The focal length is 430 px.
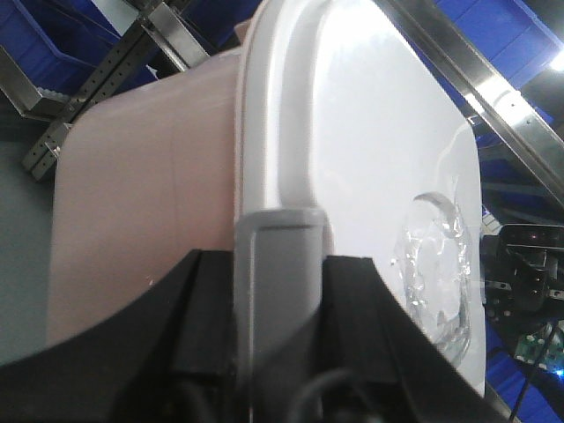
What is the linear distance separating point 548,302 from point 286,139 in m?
0.303

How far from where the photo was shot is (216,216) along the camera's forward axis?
0.271m

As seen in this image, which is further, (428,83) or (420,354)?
(428,83)

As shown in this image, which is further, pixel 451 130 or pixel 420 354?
pixel 451 130

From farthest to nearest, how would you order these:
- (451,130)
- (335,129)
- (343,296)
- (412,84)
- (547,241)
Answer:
(547,241) > (451,130) > (412,84) > (335,129) > (343,296)

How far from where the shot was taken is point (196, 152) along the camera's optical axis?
28.4 centimetres

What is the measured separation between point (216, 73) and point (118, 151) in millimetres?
90

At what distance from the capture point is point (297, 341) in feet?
0.295

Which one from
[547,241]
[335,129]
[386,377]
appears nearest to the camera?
[386,377]

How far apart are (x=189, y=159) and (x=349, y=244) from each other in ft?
0.545

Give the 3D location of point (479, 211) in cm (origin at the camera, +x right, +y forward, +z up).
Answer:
(14.7, 31.2, -1.3)

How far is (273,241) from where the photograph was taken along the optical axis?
95mm

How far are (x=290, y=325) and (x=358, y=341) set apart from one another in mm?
18

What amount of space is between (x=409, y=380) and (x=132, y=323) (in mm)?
46

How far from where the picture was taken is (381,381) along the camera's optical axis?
67mm

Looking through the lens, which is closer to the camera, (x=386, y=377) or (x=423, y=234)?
(x=386, y=377)

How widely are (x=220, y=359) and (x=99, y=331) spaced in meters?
0.021

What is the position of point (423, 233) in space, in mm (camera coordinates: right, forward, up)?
(69, 199, -19)

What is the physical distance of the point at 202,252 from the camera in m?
0.106

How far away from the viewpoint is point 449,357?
0.224 metres

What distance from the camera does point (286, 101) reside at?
23.9 cm

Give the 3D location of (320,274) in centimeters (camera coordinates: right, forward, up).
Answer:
(1.0, 9.5, -1.8)

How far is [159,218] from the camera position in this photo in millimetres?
298
